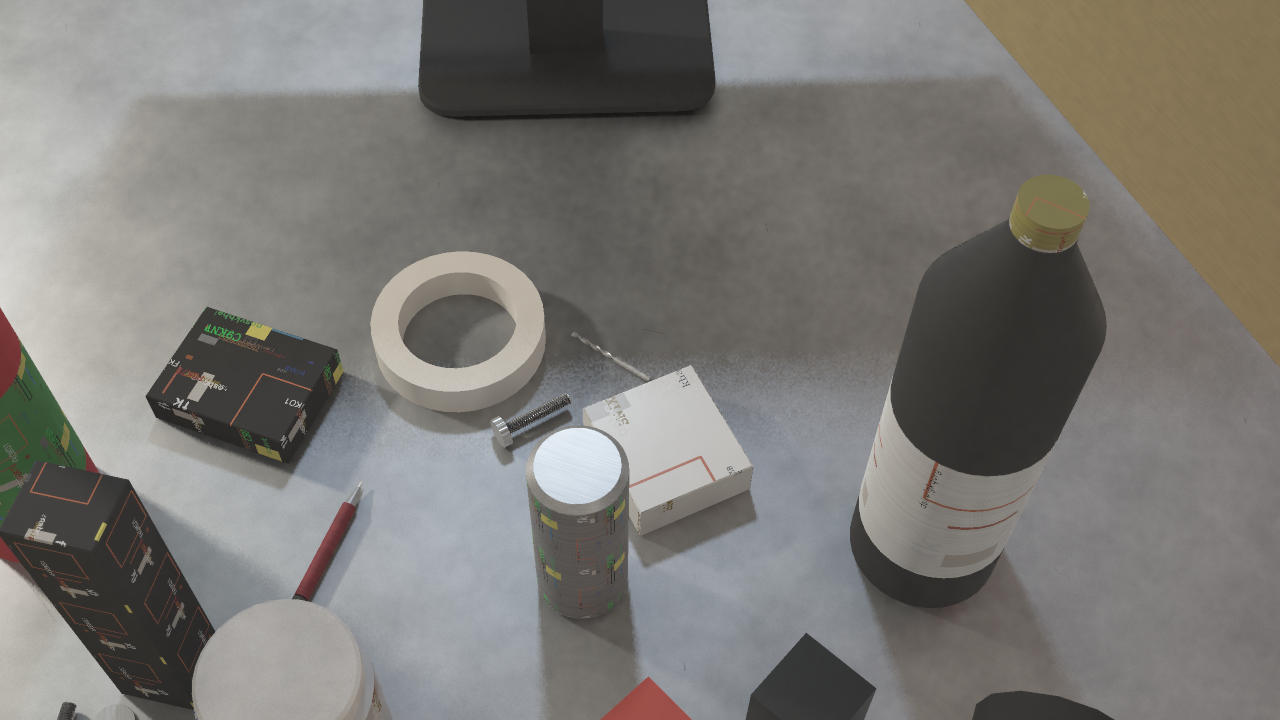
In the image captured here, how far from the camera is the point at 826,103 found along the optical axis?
106.2 cm

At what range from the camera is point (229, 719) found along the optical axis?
655 millimetres

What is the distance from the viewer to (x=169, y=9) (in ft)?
3.640

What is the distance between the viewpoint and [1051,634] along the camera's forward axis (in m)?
0.826

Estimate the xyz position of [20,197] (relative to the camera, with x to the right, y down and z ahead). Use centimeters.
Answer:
(-43.3, -11.4, 100.1)

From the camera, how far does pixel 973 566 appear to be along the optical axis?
79.4cm

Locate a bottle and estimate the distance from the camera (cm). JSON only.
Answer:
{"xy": [978, 399], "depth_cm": 65.5}

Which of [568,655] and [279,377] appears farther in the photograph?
[279,377]

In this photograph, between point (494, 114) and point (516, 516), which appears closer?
point (516, 516)

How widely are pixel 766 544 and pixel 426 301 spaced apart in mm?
280

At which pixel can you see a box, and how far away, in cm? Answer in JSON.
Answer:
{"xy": [672, 448], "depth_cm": 85.9}

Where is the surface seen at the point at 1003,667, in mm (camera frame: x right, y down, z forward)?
(207, 175, 814)

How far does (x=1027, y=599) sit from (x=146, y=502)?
1.737 ft

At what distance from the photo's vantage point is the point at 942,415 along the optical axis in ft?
2.230

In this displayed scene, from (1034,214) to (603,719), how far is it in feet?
1.134

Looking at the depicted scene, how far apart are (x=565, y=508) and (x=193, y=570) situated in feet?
0.856

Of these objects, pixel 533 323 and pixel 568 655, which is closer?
pixel 568 655

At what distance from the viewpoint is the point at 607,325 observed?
0.945 meters

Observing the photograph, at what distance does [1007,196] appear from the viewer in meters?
1.013
